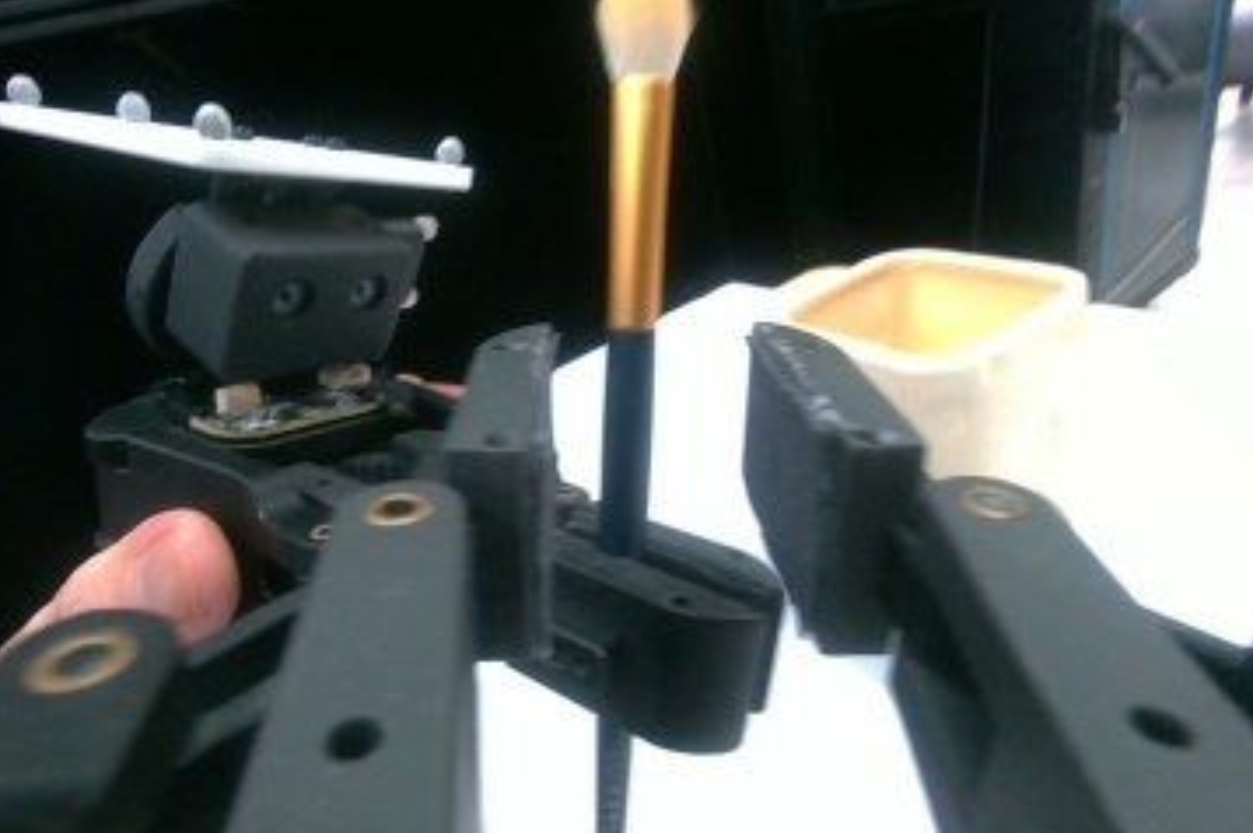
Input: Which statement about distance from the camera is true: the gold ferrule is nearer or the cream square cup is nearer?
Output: the gold ferrule is nearer
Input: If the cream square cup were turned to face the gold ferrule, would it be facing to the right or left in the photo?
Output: left
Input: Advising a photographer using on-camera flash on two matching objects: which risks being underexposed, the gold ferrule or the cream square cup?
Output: the cream square cup
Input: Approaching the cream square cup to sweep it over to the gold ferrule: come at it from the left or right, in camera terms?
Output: right
